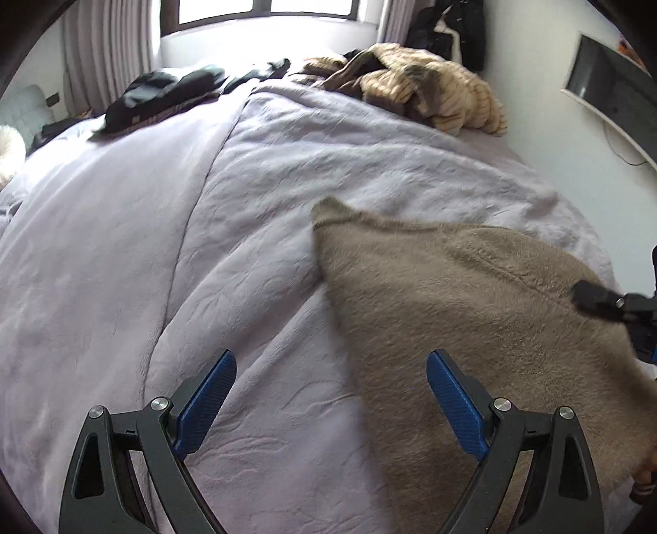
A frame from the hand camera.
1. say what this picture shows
A gripper with two blue-padded fingers is over a bed where a fuzzy brown cloth item is laid out, with more clothes piled at the far end.
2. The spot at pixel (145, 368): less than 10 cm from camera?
No.
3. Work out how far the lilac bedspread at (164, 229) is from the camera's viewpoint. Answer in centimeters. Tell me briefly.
Roughly 21.4 cm.
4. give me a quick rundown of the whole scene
It's a bedroom seen from a gripper camera, with a brown fuzzy fabric item spread on a pale bedspread and part of another black gripper at the right edge. Dark clothes and a cream and brown bundle sit at the far end of the bed. Behind that are a window, grey curtains and a dark screen on the wall.
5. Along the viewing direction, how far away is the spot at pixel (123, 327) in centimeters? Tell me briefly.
15.4 cm from the camera.
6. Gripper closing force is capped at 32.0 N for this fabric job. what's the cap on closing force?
32.0 N
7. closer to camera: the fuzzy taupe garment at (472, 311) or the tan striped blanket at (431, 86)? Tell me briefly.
Closer: the fuzzy taupe garment
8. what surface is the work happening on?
a bed with a pale lilac cover
